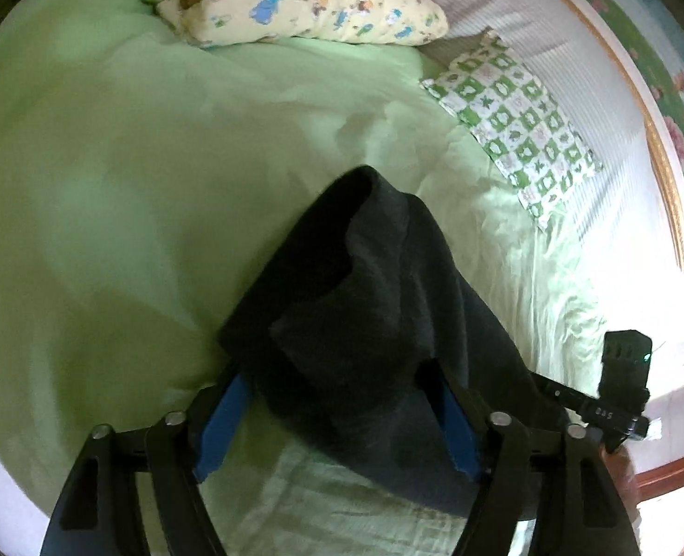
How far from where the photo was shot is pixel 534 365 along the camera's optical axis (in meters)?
0.287

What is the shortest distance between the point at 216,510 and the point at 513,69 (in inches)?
25.23

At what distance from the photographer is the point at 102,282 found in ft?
0.304

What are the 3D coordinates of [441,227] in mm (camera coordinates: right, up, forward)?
(93, 48, 255)

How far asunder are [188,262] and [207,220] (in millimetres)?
25

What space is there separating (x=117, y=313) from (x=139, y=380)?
0.030m

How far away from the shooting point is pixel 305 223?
150 mm

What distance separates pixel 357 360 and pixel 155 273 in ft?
0.318

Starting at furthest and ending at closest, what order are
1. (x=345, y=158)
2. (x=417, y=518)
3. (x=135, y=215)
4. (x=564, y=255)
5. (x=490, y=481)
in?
(x=564, y=255), (x=345, y=158), (x=417, y=518), (x=135, y=215), (x=490, y=481)

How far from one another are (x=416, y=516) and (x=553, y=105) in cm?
61.9

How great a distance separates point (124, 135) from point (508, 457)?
214mm

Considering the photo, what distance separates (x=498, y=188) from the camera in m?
0.387

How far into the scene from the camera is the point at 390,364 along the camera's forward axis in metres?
0.114

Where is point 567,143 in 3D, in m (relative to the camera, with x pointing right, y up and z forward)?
(0.416, 0.253, 0.365)

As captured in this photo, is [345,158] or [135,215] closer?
[135,215]

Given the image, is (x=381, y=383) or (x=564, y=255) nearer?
(x=381, y=383)

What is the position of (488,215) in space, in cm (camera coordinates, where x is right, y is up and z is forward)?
(18.9, 8.2, 33.0)

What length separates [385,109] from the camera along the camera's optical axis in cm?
28.0

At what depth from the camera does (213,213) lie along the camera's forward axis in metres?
0.136

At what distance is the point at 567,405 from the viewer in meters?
0.169

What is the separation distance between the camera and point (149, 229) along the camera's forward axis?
0.112 meters

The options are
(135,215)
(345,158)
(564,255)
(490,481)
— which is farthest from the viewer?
(564,255)

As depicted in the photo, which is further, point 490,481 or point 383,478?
point 383,478
